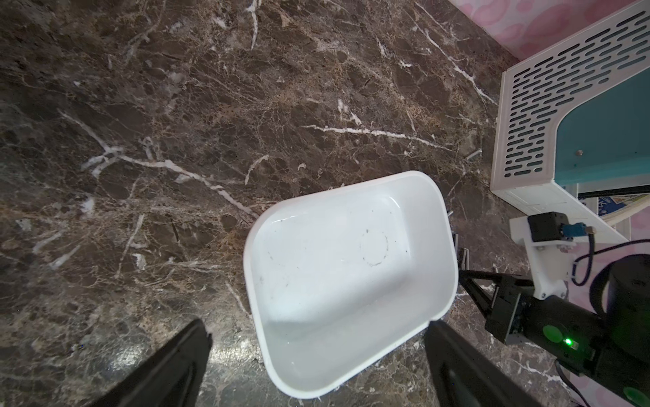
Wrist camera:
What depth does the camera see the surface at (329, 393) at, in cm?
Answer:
roughly 27.0 cm
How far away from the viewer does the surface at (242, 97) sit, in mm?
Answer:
roughly 257 mm
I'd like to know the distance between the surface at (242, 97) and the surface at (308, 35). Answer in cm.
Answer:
roughly 12.7 cm
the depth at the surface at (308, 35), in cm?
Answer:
roughly 29.9 cm
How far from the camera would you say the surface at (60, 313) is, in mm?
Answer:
roughly 182 mm
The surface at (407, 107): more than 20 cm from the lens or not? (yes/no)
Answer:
yes
